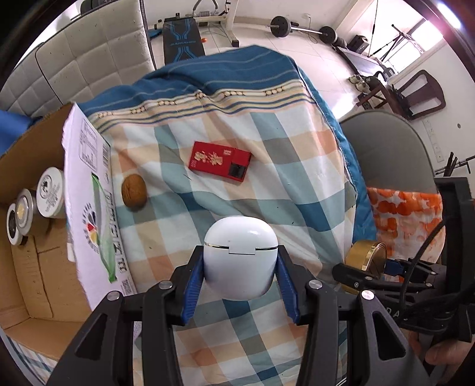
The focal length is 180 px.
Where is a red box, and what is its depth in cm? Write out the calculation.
Pixel: (219, 160)
Edges: (216, 175), (223, 145)
Size in pixels = √((223 - 216)² + (175 - 145)²) = 31 px
Real size ≈ 3.7 cm
Distance = focal length × real size / size in pixels = 180 × 3.7 / 31 = 21.5 cm
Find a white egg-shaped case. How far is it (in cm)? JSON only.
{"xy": [240, 258], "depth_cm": 9.3}
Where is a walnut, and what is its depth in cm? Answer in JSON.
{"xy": [134, 193], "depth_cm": 19.0}
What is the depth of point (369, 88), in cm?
133.4
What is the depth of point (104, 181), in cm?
16.6
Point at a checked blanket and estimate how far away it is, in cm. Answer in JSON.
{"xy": [225, 124], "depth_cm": 21.6}
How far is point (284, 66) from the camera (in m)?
0.217
